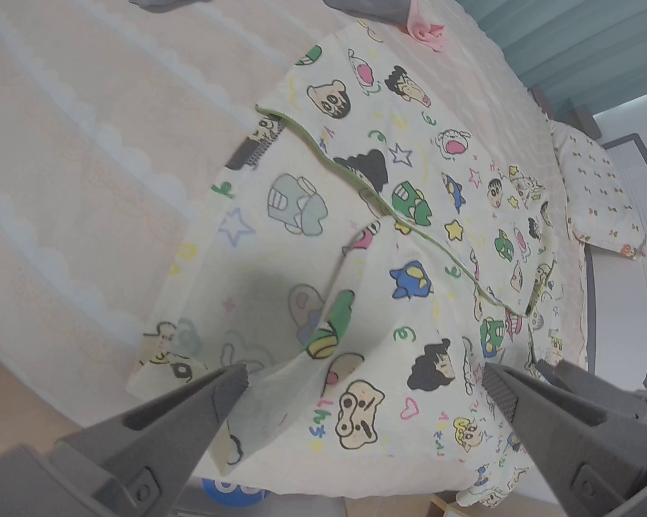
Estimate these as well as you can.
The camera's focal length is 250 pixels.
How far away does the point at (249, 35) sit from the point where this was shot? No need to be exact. From the viewpoint of this photo, the point at (249, 35) is 18 centimetres away.
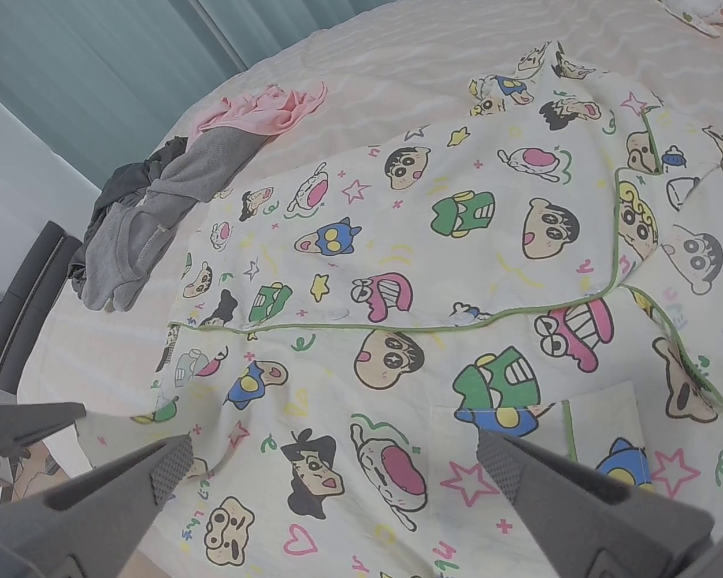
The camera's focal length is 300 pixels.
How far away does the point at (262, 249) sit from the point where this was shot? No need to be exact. From the viewpoint of this photo, the point at (262, 249) is 28 centimetres away.
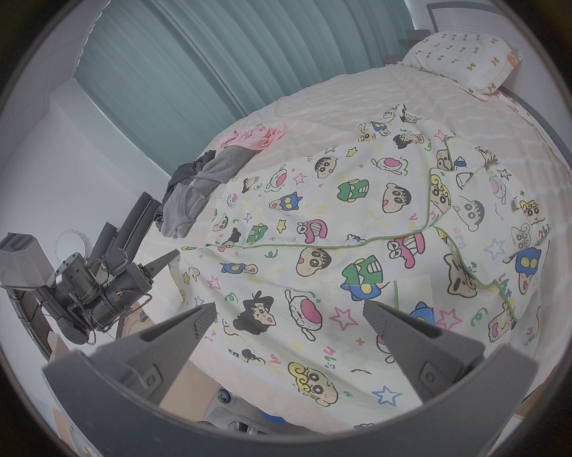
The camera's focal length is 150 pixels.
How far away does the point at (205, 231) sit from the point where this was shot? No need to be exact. From the viewpoint of this photo, the point at (205, 231) is 38 centimetres away.
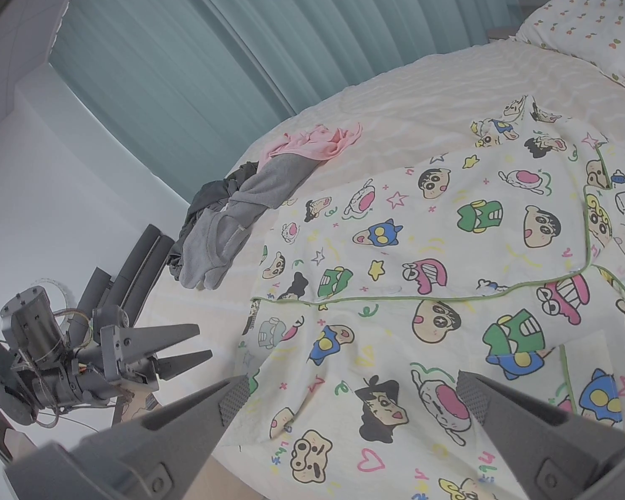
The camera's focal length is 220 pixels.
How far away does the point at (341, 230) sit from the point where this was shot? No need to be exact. From the viewpoint of this photo, the point at (341, 230) is 29 centimetres away.
